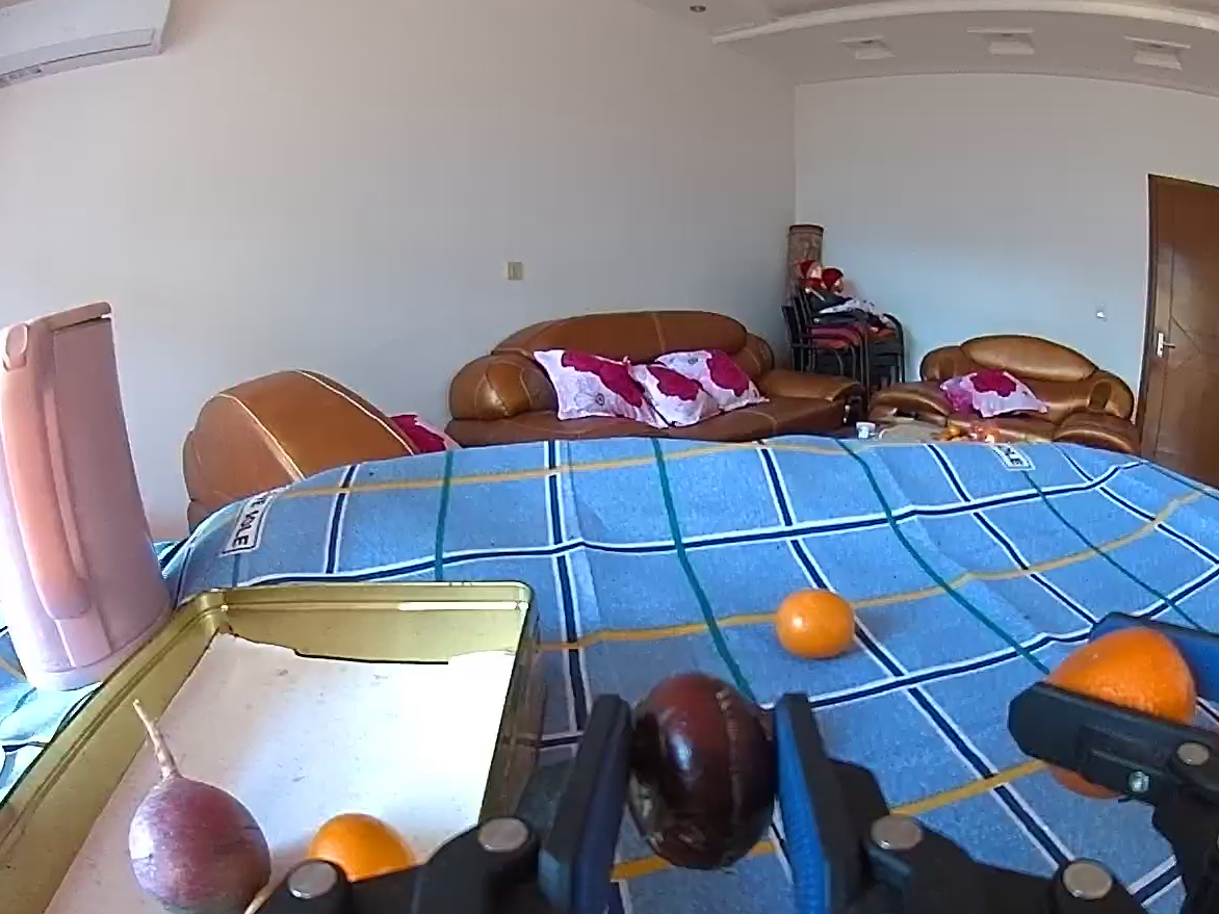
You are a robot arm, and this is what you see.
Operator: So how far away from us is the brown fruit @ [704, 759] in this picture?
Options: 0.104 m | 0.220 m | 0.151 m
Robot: 0.104 m
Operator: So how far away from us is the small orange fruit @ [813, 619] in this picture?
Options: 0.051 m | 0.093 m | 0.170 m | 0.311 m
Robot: 0.311 m
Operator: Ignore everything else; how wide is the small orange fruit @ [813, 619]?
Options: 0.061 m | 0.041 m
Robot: 0.041 m
